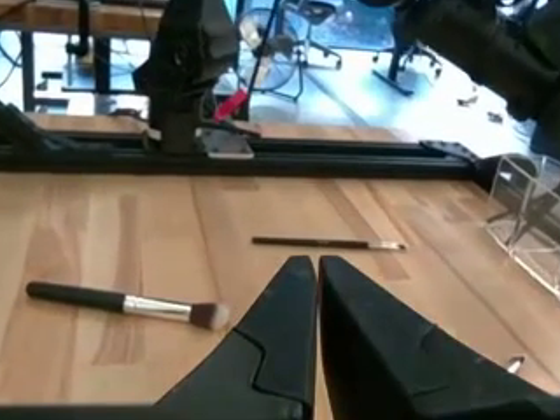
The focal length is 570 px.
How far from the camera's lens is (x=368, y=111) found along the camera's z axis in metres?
3.59

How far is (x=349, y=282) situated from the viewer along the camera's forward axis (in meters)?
0.09

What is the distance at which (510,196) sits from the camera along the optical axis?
54.1 cm

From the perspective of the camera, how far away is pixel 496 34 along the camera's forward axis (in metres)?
0.44

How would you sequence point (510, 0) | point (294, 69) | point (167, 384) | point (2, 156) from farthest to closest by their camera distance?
point (294, 69) > point (2, 156) > point (510, 0) > point (167, 384)

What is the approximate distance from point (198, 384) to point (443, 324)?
1.288 ft

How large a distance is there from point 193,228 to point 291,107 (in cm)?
306.1

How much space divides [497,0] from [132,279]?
35.1cm

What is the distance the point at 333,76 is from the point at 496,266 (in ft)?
13.09

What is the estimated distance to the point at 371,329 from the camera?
0.08 meters

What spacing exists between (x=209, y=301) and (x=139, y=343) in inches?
2.56

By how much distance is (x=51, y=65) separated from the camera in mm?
2874

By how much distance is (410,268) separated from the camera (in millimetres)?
493

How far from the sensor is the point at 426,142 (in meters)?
0.73

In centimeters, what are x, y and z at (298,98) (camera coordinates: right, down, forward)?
(11.6, -71.7, 365.1)

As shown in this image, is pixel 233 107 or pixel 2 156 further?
pixel 233 107

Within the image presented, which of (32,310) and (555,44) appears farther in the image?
(555,44)

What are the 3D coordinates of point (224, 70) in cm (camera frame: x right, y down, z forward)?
(-5.6, -14.0, 56.8)

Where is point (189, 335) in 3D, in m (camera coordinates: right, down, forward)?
(-0.060, 0.082, 0.379)

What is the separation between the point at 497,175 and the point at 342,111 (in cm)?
301.7

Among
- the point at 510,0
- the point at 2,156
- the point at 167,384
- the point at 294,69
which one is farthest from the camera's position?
the point at 294,69

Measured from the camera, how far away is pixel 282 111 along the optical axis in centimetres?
340.0
